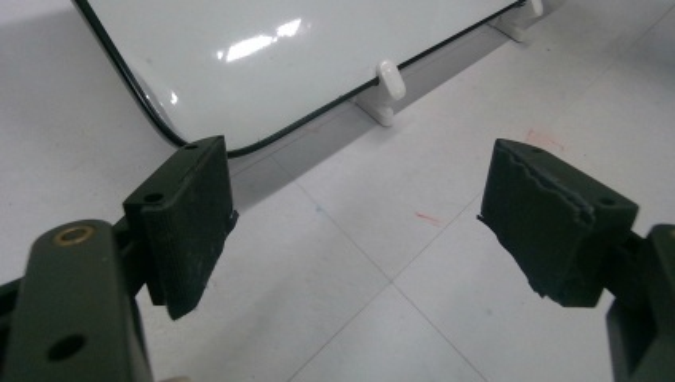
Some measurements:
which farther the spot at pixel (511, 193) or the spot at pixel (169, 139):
The spot at pixel (169, 139).
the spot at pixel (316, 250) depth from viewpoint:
16 cm.
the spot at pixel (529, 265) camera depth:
9 cm.
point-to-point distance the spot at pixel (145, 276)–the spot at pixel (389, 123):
17 cm.
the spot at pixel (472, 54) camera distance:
27 cm.
